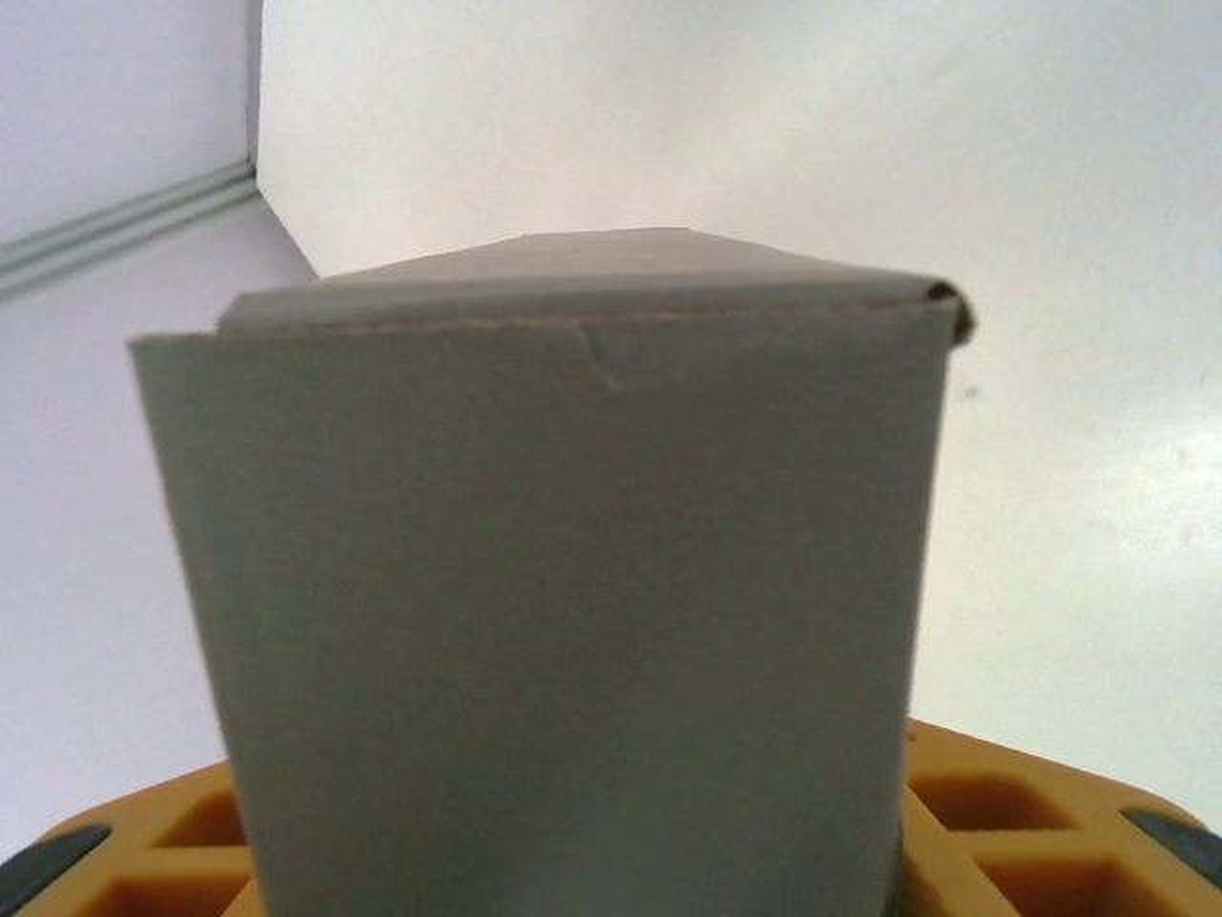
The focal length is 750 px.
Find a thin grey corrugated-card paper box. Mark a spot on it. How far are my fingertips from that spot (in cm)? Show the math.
Where the fingertips would meet: pixel (622, 740), depth ≈ 9.4 cm
Thin grey corrugated-card paper box: pixel (548, 516), depth ≈ 4.9 cm
Ahead = object depth - fingertip depth = 4.9 - 9.4 = -4.5 cm
Right of the fingertips ≈ -0.5 cm
Down from the fingertips ≈ -3.2 cm
Straight-line distance = sqrt(ahead^2 + right^2 + down^2) = sqrt((-4.5)^2 + (-0.5)^2 + (-3.2)^2) = 5.5 cm
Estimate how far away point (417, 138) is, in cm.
47.7
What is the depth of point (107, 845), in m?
0.062
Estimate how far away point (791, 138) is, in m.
0.276
